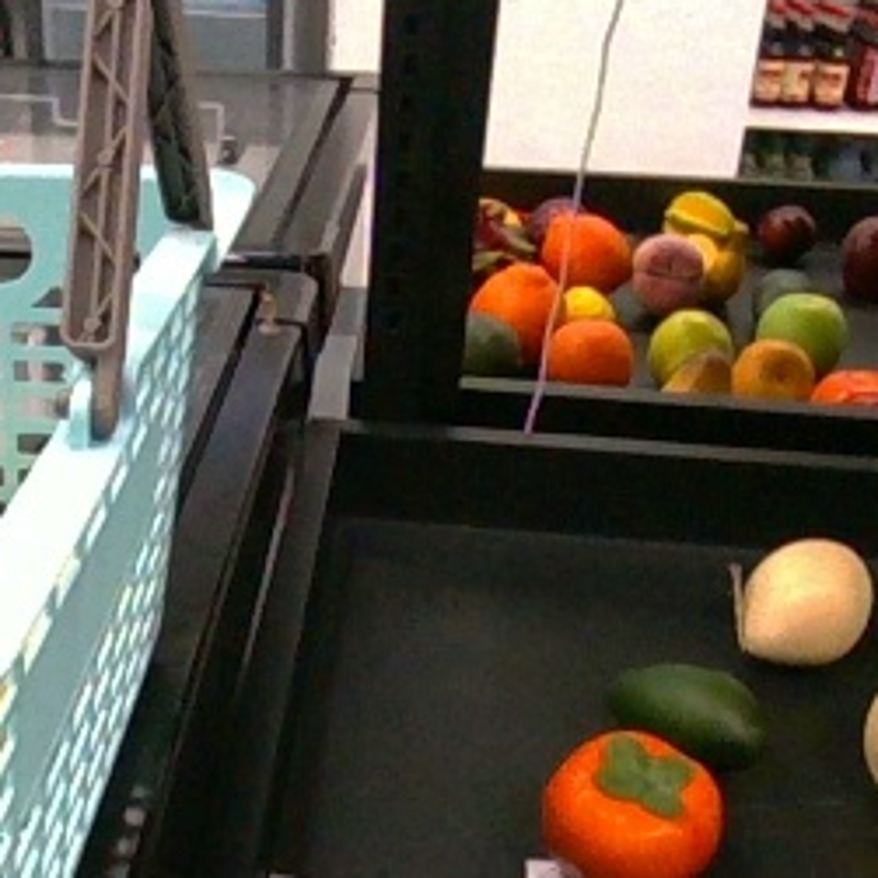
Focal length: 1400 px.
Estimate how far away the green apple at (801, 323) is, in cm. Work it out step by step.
Real span ≈ 8.1 cm
Endpoints: (772, 304), (845, 351)
Span in pixels = sqrt((845 - 772)^2 + (351 - 304)^2) = 87 px
Distance from the camera = focal length * real span / span in pixels = 1400 * 8.1 / 87 = 130.3 cm
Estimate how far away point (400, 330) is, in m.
1.012
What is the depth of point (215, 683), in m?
0.618
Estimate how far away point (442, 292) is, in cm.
99.4
